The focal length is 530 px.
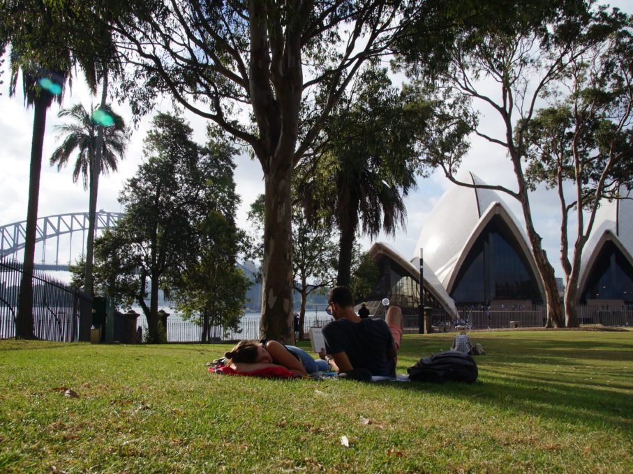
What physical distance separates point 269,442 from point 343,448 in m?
0.40

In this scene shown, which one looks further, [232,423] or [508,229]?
[508,229]

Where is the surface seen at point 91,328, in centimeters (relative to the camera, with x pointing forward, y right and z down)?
(1616, -698, 284)

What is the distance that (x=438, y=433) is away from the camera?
3260mm

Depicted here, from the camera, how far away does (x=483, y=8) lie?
32.6 feet

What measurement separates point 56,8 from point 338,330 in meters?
8.47

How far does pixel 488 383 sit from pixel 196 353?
614 centimetres

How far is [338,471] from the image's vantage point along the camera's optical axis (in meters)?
2.51

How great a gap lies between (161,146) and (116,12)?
41.6 feet

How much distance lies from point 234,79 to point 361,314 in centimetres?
640

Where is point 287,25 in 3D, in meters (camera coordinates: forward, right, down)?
(9.48, -0.53, -3.82)

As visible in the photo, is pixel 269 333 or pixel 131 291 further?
pixel 131 291

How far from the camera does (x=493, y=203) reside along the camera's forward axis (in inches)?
1787

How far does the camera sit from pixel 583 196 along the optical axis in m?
27.7

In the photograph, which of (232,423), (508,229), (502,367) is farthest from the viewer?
(508,229)

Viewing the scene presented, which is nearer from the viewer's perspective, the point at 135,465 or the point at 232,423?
the point at 135,465

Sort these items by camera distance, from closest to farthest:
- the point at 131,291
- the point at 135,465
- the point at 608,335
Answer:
1. the point at 135,465
2. the point at 608,335
3. the point at 131,291

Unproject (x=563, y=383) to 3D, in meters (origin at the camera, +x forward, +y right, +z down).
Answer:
(6.45, 3.00, 1.79)

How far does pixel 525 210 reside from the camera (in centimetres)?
2630

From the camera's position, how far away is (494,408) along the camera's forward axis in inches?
166

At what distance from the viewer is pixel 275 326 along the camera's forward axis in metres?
9.39

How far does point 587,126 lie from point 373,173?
14164 millimetres

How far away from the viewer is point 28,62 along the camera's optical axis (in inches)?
454
